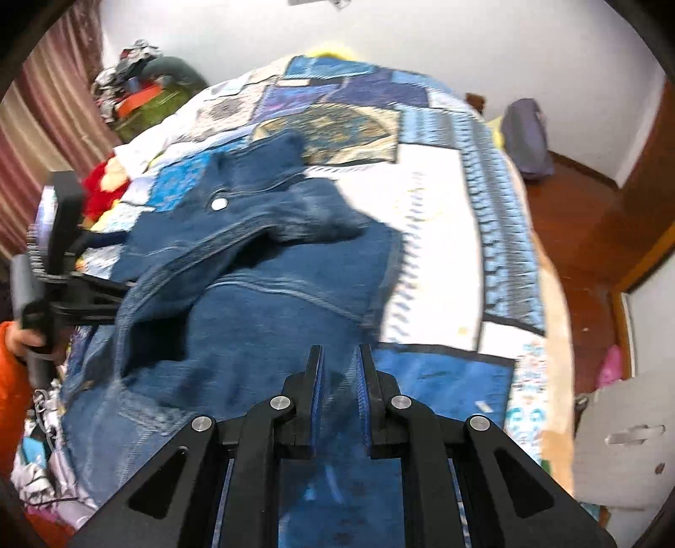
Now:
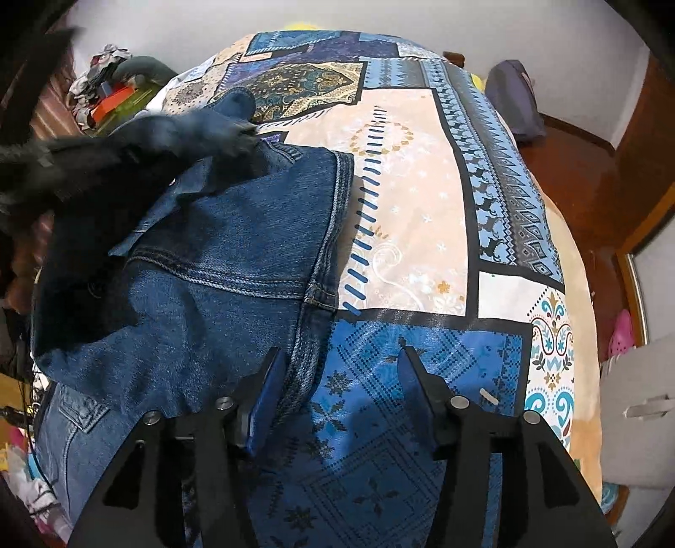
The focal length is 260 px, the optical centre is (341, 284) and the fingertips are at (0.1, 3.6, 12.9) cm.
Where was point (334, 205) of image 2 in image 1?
[387, 266]
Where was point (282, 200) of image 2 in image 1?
[349, 253]
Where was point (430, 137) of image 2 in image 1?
[457, 206]
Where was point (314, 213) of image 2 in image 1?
[373, 269]
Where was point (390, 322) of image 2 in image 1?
[422, 352]
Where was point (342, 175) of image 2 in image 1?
[394, 245]
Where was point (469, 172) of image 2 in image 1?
[484, 243]
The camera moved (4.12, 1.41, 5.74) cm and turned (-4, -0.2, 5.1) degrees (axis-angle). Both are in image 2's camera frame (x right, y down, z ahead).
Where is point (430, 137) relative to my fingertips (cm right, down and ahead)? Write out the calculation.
Match in image 1: (457, 206)
Lens distortion: too large to triangulate
Estimated depth ≈ 18.5 cm
Right of the camera ≈ 7.5 cm
Down from the camera ≈ -12.4 cm
From the fingertips = (right, down, depth) - fingertips = (7.5, -12.4, 18.5) - (0.1, 3.6, 12.9) = (7.4, -16.0, 5.6) cm
If I closed now, would that point be between the fingertips? no
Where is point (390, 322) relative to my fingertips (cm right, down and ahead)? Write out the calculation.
Match in image 1: (422, 352)
Lens distortion: too large to triangulate
Estimated depth ≈ 13.1 cm
Right of the camera = (x - centre x) × depth / focal length = (390 - 341) × 13.1 / 260 = 2.5 cm
Down from the camera = (y - centre y) × depth / focal length = (322 - 284) × 13.1 / 260 = 1.9 cm
From the fingertips = (right, down, depth) - fingertips = (2.5, 1.9, 13.1) - (0.1, 3.6, 12.9) = (2.4, -1.7, 0.2) cm
If I closed now, would that point be between the fingertips? maybe
